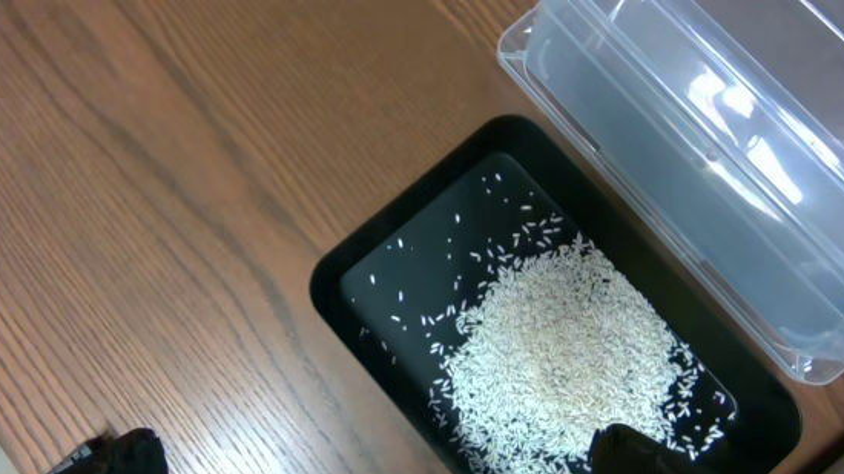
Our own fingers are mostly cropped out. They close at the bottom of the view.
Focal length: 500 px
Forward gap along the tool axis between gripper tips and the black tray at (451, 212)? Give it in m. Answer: 0.268 m
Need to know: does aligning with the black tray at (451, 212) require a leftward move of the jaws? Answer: no
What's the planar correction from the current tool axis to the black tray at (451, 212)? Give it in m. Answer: right by 0.055 m, down by 0.043 m
